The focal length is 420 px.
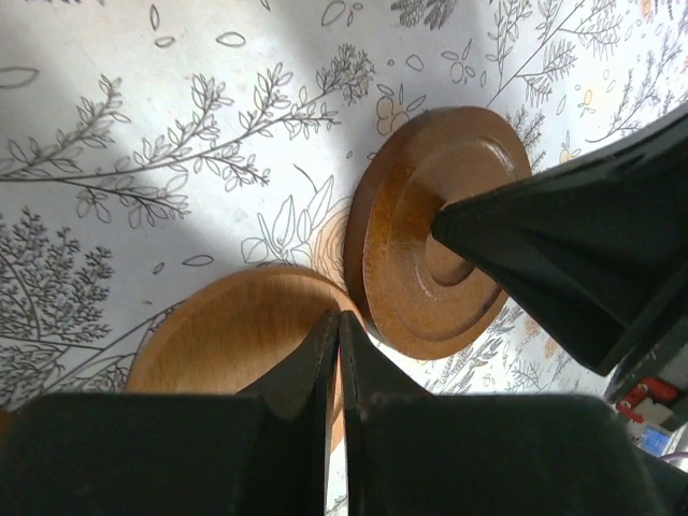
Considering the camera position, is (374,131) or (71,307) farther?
(374,131)

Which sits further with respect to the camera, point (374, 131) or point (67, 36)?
point (374, 131)

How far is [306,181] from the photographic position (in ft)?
0.455

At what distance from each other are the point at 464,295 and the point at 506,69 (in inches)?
4.08

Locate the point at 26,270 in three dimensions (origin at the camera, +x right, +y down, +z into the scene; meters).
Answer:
(-0.076, 0.002, 0.098)

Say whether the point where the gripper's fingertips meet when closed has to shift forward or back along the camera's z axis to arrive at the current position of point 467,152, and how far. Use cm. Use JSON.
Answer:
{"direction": "forward", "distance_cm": 2.0}

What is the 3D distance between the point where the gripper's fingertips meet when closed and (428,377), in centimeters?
8.3

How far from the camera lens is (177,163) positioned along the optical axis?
11.3 cm

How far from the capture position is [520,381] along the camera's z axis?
0.272 m

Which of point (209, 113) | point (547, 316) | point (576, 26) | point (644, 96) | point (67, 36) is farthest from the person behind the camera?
point (644, 96)

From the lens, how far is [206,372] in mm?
125

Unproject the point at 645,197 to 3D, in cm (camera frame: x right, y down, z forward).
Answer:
(7.7, -1.7, 10.7)

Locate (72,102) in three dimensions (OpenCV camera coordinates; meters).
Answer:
(-0.063, -0.037, 0.096)

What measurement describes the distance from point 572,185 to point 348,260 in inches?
3.02

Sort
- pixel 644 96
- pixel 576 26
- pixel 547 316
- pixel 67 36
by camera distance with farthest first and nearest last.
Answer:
pixel 644 96
pixel 576 26
pixel 547 316
pixel 67 36

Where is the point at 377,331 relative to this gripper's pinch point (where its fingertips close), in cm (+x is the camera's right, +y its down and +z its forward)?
(1.6, 0.8, 1.6)

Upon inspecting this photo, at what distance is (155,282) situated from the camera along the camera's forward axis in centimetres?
11.7

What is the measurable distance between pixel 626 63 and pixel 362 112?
21.2 centimetres

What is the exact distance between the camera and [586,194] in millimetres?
118

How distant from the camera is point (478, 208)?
0.496ft

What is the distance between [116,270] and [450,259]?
0.425ft

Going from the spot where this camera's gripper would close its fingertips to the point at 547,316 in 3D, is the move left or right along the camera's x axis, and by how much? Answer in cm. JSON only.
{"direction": "right", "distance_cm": 7.4}

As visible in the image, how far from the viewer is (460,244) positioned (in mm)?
165

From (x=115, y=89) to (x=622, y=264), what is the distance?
148 mm

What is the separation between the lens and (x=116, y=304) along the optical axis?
11.2cm

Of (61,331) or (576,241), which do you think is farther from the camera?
(576,241)
